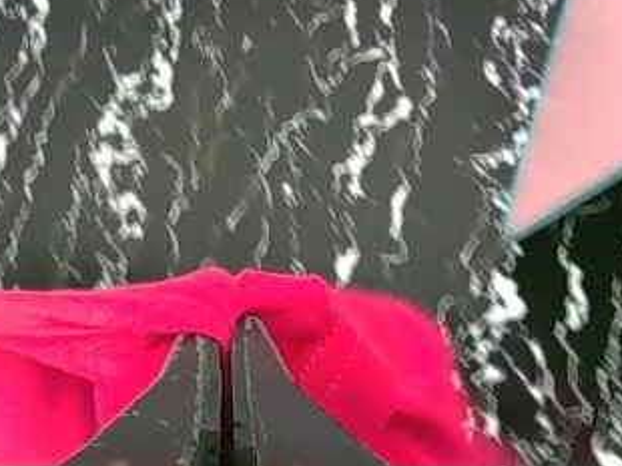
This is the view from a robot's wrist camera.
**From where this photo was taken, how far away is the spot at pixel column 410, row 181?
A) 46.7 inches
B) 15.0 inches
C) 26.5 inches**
C) 26.5 inches

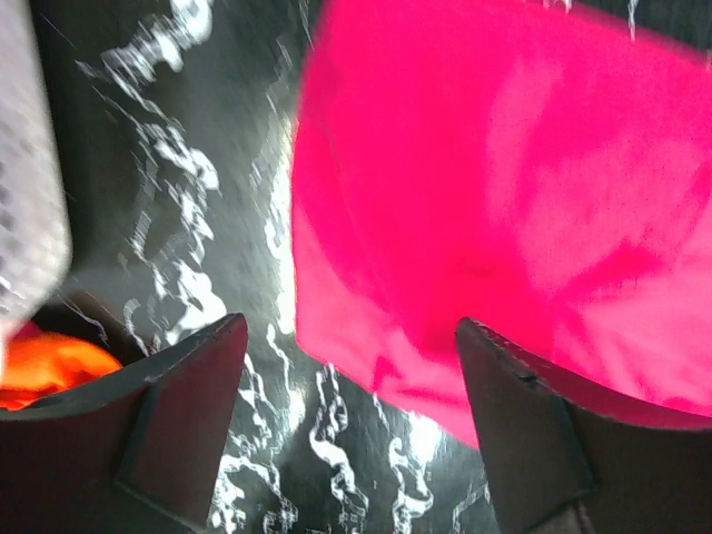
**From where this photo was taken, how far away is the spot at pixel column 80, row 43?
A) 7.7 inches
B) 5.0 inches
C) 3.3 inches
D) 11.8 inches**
A) 7.7 inches

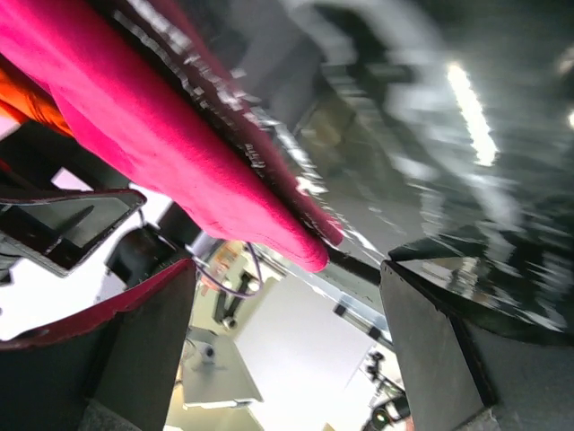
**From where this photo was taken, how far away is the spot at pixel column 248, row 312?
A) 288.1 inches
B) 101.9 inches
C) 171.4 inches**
B) 101.9 inches

